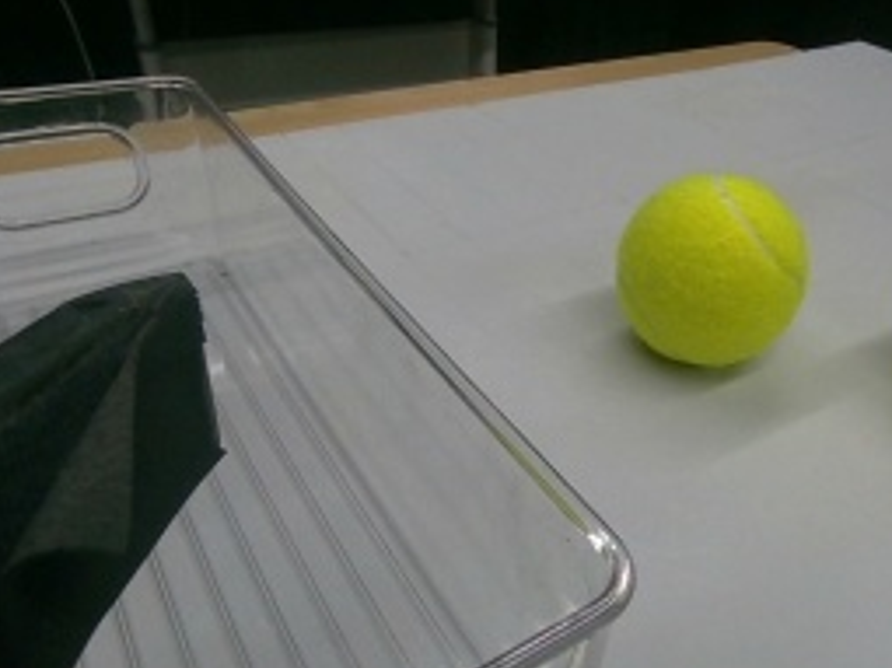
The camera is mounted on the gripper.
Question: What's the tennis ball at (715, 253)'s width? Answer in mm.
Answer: 62

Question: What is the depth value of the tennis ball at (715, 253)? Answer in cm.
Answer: 23.9

